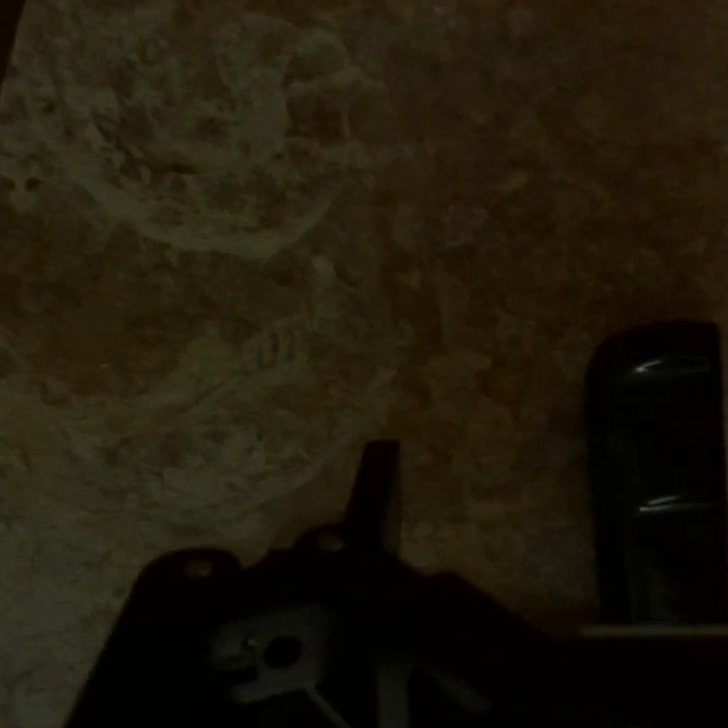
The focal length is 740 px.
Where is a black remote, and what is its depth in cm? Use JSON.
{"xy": [655, 421], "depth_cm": 23.9}
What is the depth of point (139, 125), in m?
0.266
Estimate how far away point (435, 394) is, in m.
0.276
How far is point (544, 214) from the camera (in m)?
0.259
